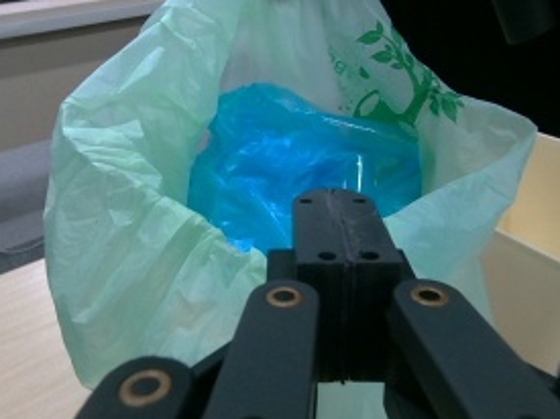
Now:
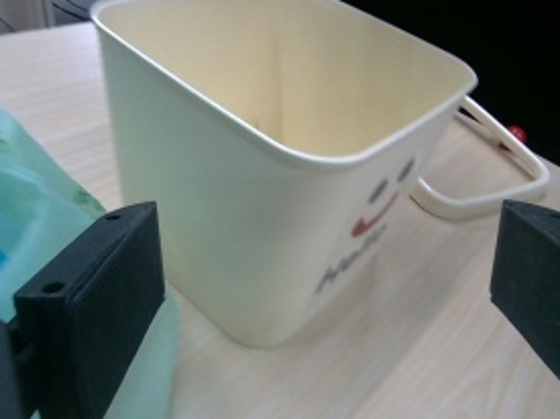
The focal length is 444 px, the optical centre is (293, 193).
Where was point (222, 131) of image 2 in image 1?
[528, 257]
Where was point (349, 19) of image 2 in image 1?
out of view
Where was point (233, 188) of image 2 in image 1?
[530, 290]
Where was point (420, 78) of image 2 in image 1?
out of view
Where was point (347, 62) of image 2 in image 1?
out of view
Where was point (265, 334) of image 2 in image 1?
hidden
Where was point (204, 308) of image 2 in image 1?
hidden
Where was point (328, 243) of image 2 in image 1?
out of view
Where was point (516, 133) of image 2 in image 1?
out of view
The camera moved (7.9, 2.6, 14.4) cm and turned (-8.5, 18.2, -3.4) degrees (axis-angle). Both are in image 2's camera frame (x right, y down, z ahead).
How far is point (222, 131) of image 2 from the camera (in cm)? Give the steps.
In image 1: (528, 257)
Lens distortion: small
Corrected for the turn = (528, 257) rotated by (8.5, -18.2, 3.4) degrees = (365, 195)
Disparity in x = 365 - 222 = 143 px
Pixels from centre = 365 - 293 = 72 px
Depth = (focal length × move right - pixels from centre × move ahead) / disparity = (444 × 7.9 - 72 × 14.4) / 143 = (3507.6 - 1036.8) / 143 = 2470.8 / 143 = 17.3 cm
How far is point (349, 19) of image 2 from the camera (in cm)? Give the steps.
In image 1: out of view, so can't triangulate
Depth by eye ≈ 28.3 cm
